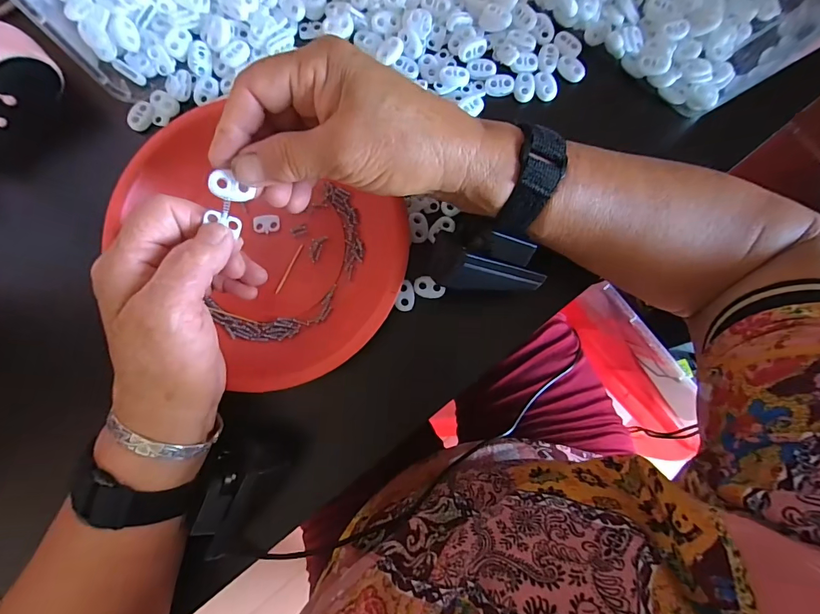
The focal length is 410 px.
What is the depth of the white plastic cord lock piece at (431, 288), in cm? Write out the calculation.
Opposite edges: (414, 288), (445, 288)
True size ≈ 2.3 cm
Size in the image = 445 - 414 = 31 px
Depth = focal length * true size / size in the image = 410 * 2.3 / 31 = 30.4 cm
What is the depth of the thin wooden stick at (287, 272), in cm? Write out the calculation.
Opposite edges: (302, 244), (275, 294)
True size ≈ 4.1 cm
Size in the image = sqrt((302 - 275)^2 + (294 - 244)^2) = 57 px
Depth = focal length * true size / size in the image = 410 * 4.1 / 57 = 29.5 cm
